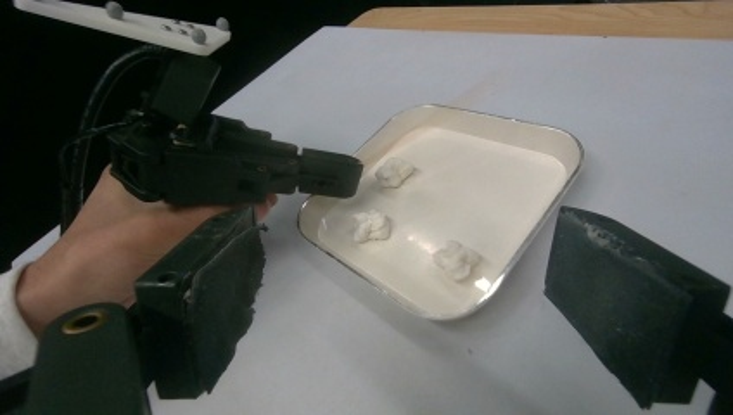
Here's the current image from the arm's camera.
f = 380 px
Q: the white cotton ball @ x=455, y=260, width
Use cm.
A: 1.9 centimeters
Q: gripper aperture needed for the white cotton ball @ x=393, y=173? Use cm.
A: 2.4 centimeters
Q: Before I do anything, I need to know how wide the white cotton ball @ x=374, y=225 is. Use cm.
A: 2.3 centimeters
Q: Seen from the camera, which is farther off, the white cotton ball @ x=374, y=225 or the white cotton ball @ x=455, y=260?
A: The white cotton ball @ x=374, y=225
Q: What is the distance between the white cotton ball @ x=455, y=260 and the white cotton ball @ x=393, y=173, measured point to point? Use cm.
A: 9.4 centimeters
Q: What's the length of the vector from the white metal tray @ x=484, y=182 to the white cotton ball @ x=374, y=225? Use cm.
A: 7.9 centimeters
